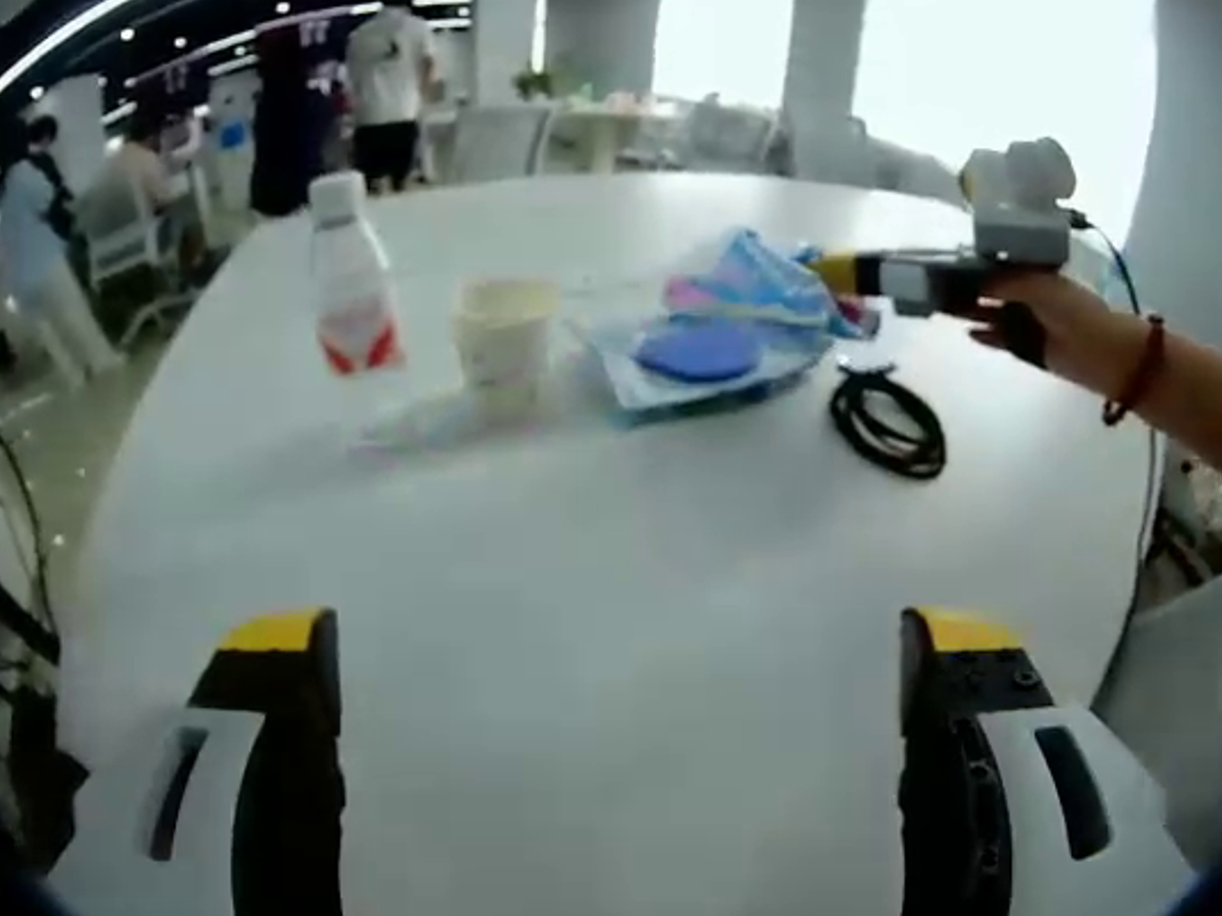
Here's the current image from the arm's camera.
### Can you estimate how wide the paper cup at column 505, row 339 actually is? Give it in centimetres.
roughly 5.8 cm

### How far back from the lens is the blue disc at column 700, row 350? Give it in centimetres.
roughly 39.6 cm

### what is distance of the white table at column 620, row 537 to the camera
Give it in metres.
roughly 0.260 m

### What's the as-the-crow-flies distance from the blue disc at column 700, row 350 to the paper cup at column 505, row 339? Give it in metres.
roughly 0.178 m

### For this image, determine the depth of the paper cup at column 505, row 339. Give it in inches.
roughly 11.0 in

